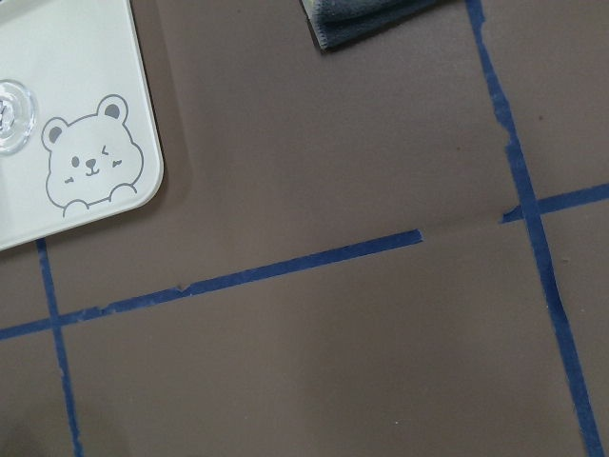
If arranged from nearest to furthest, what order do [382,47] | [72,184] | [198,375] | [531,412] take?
[531,412] < [382,47] < [198,375] < [72,184]

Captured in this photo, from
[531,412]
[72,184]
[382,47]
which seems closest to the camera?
[531,412]

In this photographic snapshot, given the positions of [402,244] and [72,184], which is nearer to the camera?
[402,244]

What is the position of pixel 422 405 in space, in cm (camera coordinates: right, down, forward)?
(8.1, 12.5, 30.8)

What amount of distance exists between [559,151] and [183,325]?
0.30 metres

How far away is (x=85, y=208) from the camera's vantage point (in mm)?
386

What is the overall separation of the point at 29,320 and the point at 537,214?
0.43m

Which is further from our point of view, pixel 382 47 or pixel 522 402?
pixel 382 47

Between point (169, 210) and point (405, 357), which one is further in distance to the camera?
point (169, 210)

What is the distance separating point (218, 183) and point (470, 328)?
0.22 meters

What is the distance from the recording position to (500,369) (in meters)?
0.29

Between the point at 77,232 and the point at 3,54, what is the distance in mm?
193

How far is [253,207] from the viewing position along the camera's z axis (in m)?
0.35

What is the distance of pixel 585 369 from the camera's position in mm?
281

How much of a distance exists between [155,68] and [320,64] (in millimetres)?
144

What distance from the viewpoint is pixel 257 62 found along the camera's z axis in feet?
1.14

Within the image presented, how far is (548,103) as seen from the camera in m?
0.29

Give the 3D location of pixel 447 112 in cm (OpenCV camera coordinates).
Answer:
(10.0, -8.0, 30.9)

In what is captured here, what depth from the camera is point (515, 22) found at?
11.76 inches

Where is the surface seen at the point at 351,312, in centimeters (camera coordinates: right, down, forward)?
(3.4, 6.3, 32.3)

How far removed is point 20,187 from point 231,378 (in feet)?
0.87

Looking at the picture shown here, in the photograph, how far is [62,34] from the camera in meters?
0.40

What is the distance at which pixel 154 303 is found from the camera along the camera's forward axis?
1.204 ft
